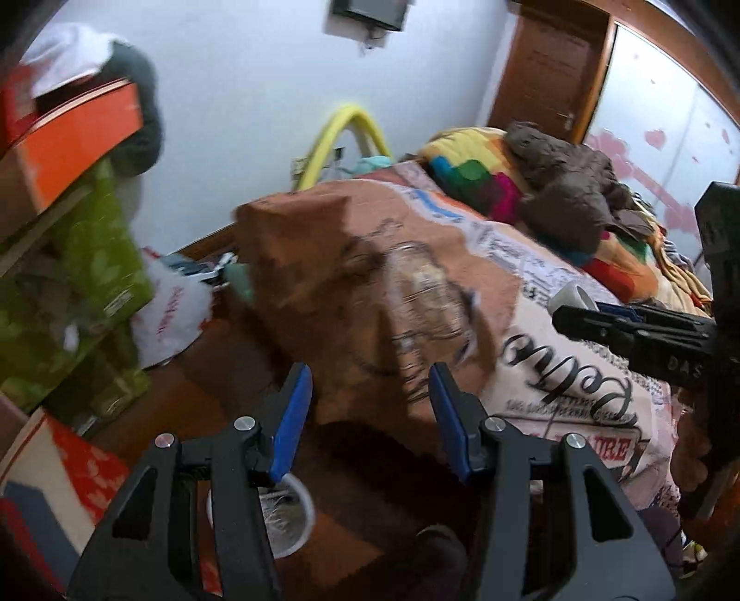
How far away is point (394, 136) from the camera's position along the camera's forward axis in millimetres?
1522

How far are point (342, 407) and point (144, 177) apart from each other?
87.0 cm

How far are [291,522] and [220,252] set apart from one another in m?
0.956

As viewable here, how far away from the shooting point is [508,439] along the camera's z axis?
6.1 centimetres

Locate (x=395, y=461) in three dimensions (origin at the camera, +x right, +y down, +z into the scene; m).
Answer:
(0.060, 0.407, 0.622)

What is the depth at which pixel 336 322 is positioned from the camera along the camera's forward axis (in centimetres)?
37.3

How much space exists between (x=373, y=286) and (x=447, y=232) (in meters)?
0.176

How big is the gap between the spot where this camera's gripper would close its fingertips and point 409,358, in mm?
213

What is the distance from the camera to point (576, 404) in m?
0.295

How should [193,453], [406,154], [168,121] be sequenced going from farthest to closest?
[406,154] → [168,121] → [193,453]

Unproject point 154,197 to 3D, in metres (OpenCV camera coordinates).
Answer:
(-0.697, -0.325, 0.675)

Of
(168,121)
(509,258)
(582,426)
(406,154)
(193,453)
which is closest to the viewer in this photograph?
(193,453)

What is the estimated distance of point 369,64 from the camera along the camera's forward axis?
100.6cm

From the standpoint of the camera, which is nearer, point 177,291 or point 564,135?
point 177,291

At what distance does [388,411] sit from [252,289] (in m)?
0.338

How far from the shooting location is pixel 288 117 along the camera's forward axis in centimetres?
91.6

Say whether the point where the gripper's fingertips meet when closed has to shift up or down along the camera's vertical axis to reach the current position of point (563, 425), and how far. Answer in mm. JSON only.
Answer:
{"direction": "down", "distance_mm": 141}

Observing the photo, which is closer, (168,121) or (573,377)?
(573,377)

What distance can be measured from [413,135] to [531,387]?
1.813 metres

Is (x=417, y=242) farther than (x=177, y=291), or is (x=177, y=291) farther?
(x=177, y=291)

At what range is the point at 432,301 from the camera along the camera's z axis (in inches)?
13.41

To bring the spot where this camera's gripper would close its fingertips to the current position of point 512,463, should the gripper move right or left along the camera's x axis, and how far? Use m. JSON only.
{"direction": "right", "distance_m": 0.034}

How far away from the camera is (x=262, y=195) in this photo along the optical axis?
1065 millimetres

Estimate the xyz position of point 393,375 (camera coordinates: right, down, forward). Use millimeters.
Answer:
(29, 96, 345)

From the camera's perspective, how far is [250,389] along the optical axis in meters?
0.680

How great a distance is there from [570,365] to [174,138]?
3.608 feet

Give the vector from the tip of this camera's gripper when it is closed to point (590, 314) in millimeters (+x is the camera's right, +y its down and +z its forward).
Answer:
(130, -25, 0)
